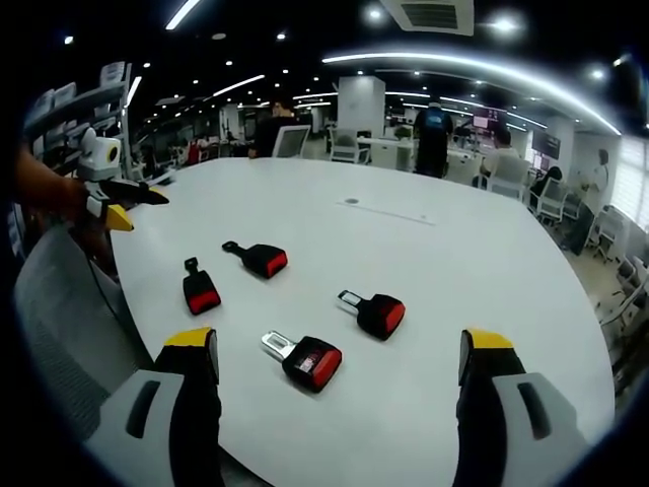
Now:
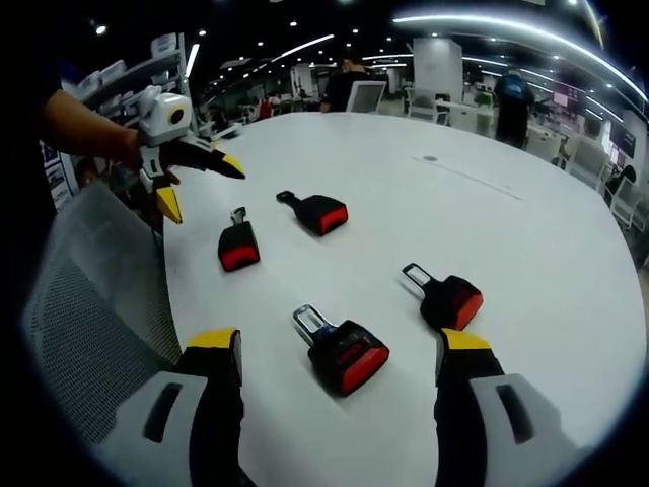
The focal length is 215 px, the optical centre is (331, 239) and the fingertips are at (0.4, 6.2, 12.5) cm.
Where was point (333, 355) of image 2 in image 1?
[301, 361]
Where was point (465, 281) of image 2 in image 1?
[388, 296]
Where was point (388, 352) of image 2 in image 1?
[341, 354]
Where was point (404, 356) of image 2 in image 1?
[352, 357]
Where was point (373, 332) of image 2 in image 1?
[326, 341]
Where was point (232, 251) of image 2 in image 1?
[198, 296]
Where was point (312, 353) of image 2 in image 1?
[285, 364]
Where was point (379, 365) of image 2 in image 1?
[337, 364]
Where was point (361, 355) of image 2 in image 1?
[322, 358]
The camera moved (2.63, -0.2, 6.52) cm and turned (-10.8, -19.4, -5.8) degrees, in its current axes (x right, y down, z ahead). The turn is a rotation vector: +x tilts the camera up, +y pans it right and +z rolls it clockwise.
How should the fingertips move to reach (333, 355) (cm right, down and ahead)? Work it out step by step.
Match in image 1: (301, 361)
Lens distortion: too large to triangulate
Depth by eye ≈ 14.1 cm
Right of the camera ≈ 0.2 cm
Down from the camera ≈ 8.5 cm
From the fingertips = (right, down, depth) − fingertips = (0.2, 8.5, 14.1) − (0.4, 6.2, 12.5) = (-0.2, 2.3, 1.6) cm
Is that point where the fingertips would close? no
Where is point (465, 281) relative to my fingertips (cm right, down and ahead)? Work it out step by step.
Match in image 1: (388, 296)
Lens distortion: too large to triangulate
Depth by eye ≈ 17.6 cm
Right of the camera ≈ 13.1 cm
Down from the camera ≈ 4.1 cm
From the fingertips = (right, down, depth) − fingertips = (13.1, 4.1, 17.6) − (0.4, 6.2, 12.5) = (12.7, -2.1, 5.1) cm
Is that point where the fingertips would close? no
